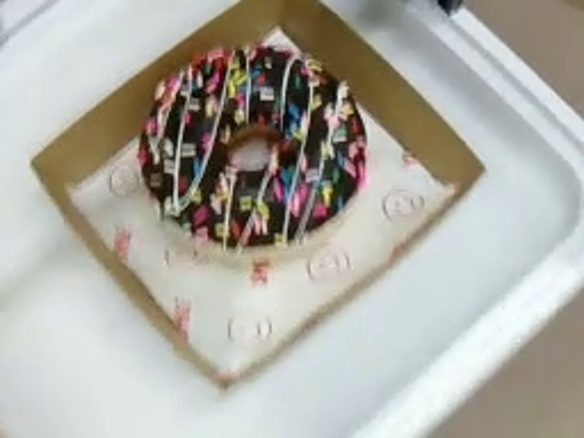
* **the sprinkled chocolate donut @ <252, 147> observed depth (mm):** 339
* **the surface at <541, 99> observed depth (mm):** 351
* **the surface at <17, 58> observed depth (mm):** 383
